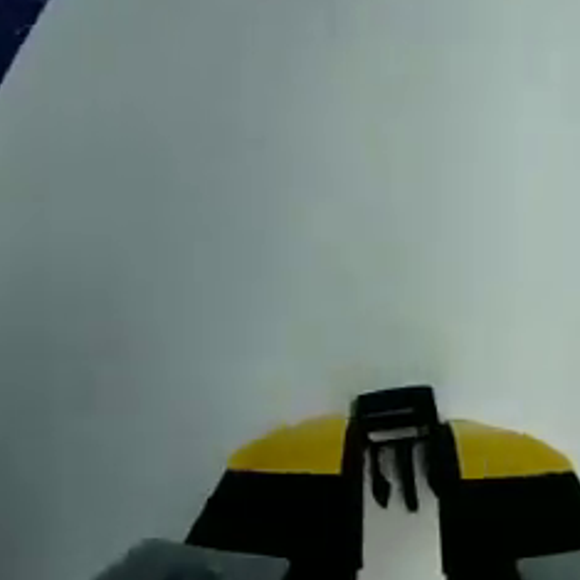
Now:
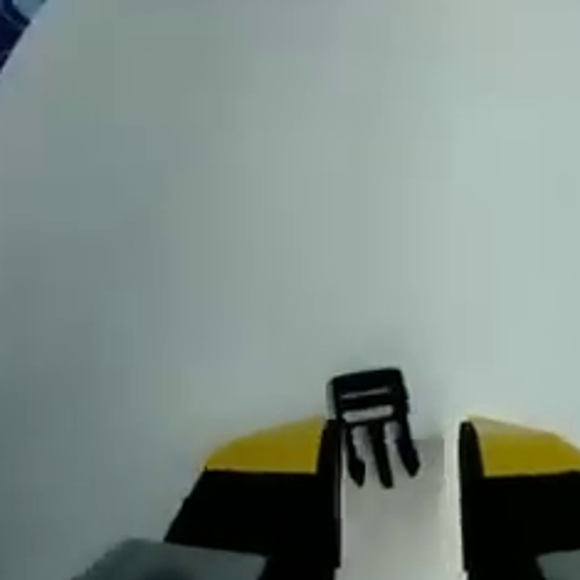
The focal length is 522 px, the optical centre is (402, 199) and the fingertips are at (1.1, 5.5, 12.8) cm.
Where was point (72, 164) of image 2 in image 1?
[91, 150]
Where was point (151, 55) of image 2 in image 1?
[175, 35]
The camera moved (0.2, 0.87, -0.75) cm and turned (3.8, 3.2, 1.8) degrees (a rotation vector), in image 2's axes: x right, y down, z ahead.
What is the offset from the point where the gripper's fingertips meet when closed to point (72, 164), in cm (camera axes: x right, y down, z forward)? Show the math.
Same point in image 1: (91, 150)
Lens distortion: large, but it mostly cancels out here
Without the rotation = (91, 150) rotated by (-3.8, -3.2, -1.8) degrees = (50, 194)
Shift in y = 194 - 164 = 30 px
Pixels from centre = 194 - 199 = -5 px
Depth = (focal length × move down - pixels from centre × move ahead) / shift = (522 × 0.87 - (-5) × (-0.75)) / 30 = (454.14 - 3.75) / 30 = 450.39 / 30 = 15.0 cm
Right of the camera ≈ -11.1 cm
Down from the camera ≈ -1.2 cm
From the fingertips = (right, down, depth) - fingertips = (-11.1, -1.2, 15.0) - (1.1, 5.5, 12.8) = (-12.2, -6.7, 2.2) cm
Between the fingers? no
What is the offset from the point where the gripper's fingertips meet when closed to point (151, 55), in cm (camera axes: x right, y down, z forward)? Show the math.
Same point in image 1: (175, 35)
Lens distortion: large, but it mostly cancels out here
Without the rotation = (175, 35) rotated by (-3.8, -3.2, -1.8) degrees = (139, 76)
Shift in y = 76 - 55 = 21 px
Pixels from centre = 76 - 199 = -123 px
Depth = (focal length × move down - pixels from centre × move ahead) / shift = (522 × 0.87 - (-123) × (-0.75)) / 21 = (454.14 - 92.25) / 21 = 361.89 / 21 = 17.2 cm
Right of the camera ≈ -9.3 cm
Down from the camera ≈ -5.3 cm
From the fingertips = (right, down, depth) - fingertips = (-9.3, -5.3, 17.2) - (1.1, 5.5, 12.8) = (-10.4, -10.8, 4.4) cm
Between the fingers? no
